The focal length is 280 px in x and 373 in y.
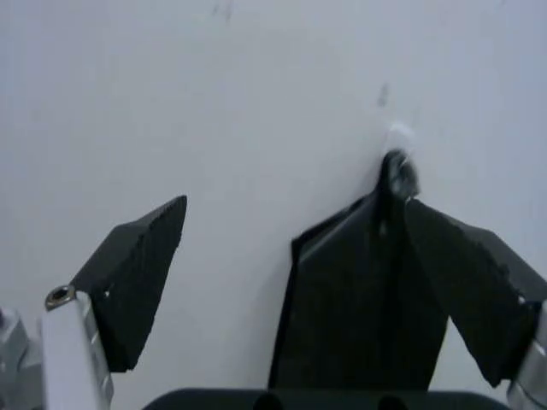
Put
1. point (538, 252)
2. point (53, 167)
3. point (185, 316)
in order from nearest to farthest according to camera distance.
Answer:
point (53, 167) → point (185, 316) → point (538, 252)

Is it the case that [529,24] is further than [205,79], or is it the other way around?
[529,24]

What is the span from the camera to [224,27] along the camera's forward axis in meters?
0.401

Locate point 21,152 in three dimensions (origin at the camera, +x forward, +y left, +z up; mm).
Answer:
(366, 332, 55)

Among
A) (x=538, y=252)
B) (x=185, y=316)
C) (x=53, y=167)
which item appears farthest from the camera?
(x=538, y=252)

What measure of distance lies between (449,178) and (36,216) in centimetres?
67.6

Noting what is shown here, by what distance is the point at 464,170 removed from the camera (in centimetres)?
52.3

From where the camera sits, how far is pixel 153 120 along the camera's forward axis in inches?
15.63

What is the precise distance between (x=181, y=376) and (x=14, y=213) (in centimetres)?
29.8

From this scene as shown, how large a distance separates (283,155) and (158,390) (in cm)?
35.5

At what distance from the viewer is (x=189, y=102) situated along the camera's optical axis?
15.92 inches

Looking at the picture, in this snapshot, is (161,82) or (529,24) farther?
(529,24)

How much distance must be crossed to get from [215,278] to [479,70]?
0.546 meters

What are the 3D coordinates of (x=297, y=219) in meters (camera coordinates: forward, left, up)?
(0.466, -0.045, -0.015)

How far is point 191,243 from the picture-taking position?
17.03 inches

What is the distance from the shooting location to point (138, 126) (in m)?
0.394

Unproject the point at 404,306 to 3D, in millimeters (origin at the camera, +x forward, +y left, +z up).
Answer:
(493, -239, -133)

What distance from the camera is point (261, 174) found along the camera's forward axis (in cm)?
44.3

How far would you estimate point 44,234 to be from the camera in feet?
1.265

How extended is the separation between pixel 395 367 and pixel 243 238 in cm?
33.0

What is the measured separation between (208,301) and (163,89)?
254 millimetres

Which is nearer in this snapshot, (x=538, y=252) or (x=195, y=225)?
(x=195, y=225)

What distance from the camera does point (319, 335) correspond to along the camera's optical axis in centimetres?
46.5
